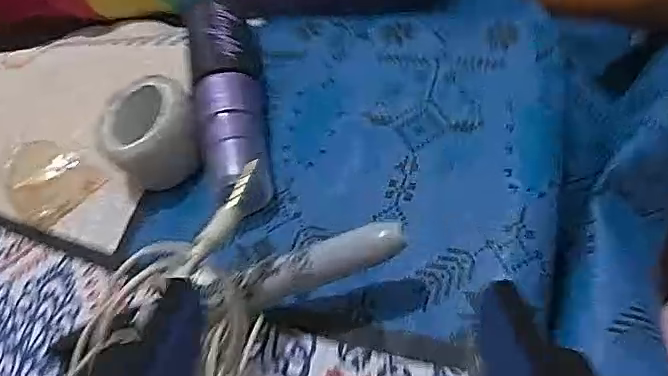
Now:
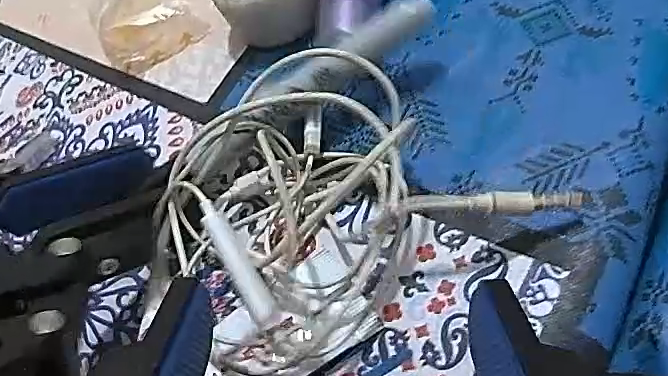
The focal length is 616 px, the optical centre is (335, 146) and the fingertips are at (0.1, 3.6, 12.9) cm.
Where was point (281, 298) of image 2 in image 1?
out of view
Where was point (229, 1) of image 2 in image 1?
[118, 154]
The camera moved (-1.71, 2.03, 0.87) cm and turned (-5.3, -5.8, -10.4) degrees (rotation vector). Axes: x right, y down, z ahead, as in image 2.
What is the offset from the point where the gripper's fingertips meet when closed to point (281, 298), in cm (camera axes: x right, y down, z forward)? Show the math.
Match in image 1: out of view, so can't triangulate
Depth ≈ 15.4 cm
Right of the camera = (x - centre x) · depth / focal length = (281 - 335) · 15.4 / 616 = -1.4 cm
Down from the camera = (y - centre y) · depth / focal length = (298 - 146) · 15.4 / 616 = 3.8 cm
Offset = (right, down, depth) - fingertips = (-1.4, 3.8, 15.4) - (0.1, 3.6, 12.9) = (-1.5, 0.2, 2.5) cm
Would the fingertips close on that exact spot? no
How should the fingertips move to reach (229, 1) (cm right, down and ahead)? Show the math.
Match in image 1: (118, 154)
Lens distortion: small
Corrected for the turn = (118, 154) rotated by (5.3, 5.8, 10.4) degrees = (192, 65)
Parallax in y = 65 - 1 = 64 px
Pixels from centre = 65 - 146 = -81 px
Depth = (focal length · move down - pixels from centre · move ahead) / parallax = (616 · 2.03 - (-81) · 0.87) / 64 = (1250.48 - (-70.47)) / 64 = 1320.95 / 64 = 20.6 cm
Right of the camera ≈ -3.6 cm
Down from the camera ≈ -5.0 cm
Offset = (right, down, depth) - fingertips = (-3.6, -5.0, 20.6) - (0.1, 3.6, 12.9) = (-3.7, -8.6, 7.7) cm
Would the fingertips close on that exact spot? no
